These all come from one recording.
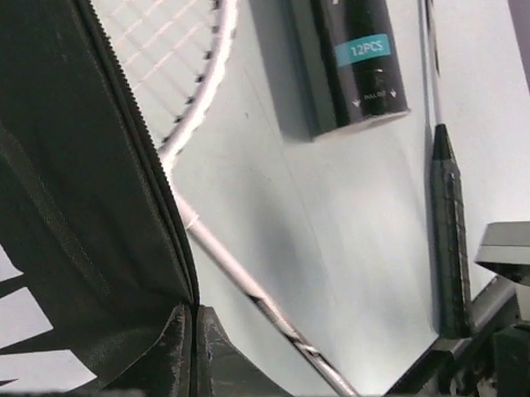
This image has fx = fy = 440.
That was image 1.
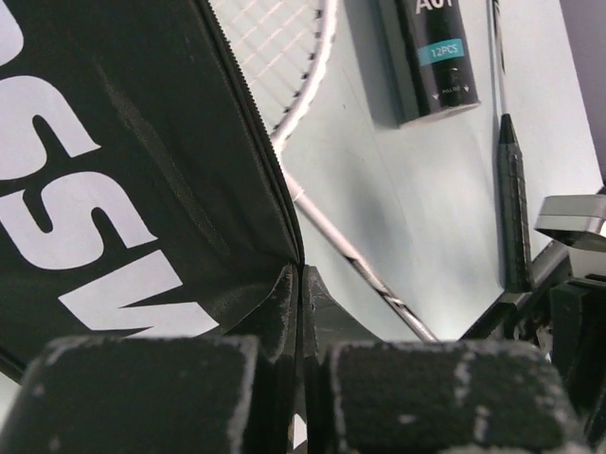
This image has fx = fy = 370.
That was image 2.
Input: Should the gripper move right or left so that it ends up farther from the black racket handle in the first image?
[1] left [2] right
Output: [1]
